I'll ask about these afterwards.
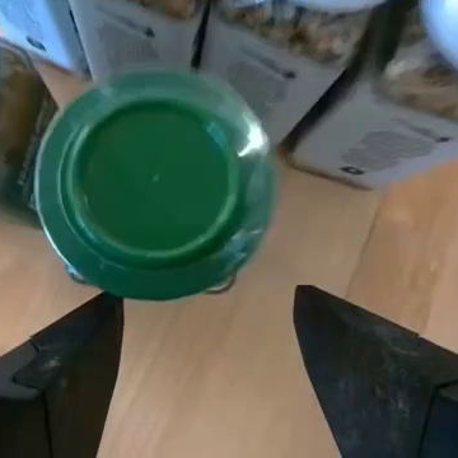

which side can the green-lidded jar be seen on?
left
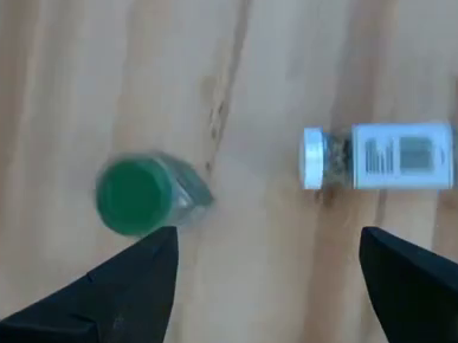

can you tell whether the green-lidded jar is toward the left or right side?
left
